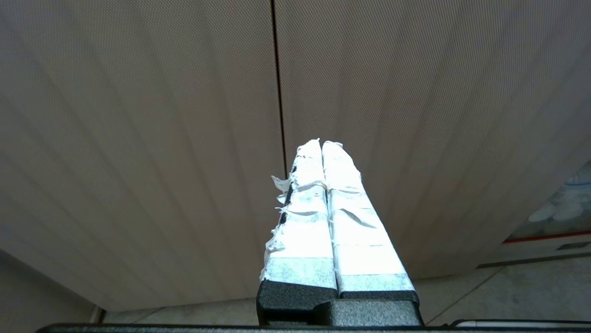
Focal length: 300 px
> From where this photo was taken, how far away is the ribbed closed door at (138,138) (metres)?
About 0.298 m
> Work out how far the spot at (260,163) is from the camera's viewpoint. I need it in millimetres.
About 345 mm
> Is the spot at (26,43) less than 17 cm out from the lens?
No
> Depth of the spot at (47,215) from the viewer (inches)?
About 14.8 in
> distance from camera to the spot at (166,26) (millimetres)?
About 222 mm
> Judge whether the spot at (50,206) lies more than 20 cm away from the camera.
Yes
